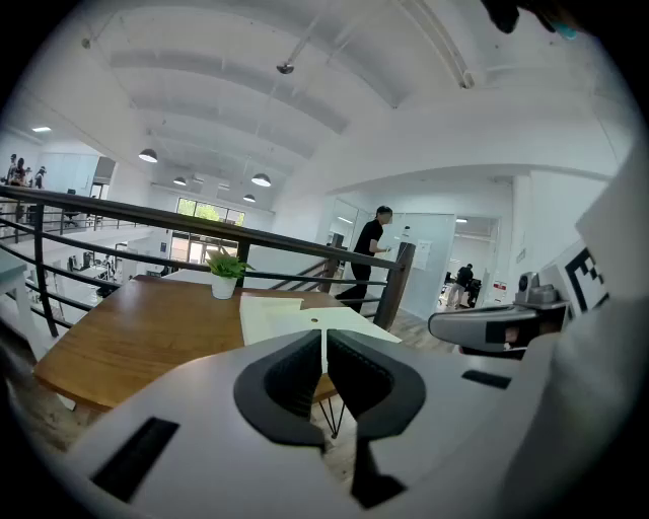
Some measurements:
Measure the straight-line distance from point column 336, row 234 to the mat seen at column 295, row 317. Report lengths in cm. 234
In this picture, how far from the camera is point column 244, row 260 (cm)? 75
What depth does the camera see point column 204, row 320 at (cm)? 37
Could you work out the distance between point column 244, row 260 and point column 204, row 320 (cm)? 42
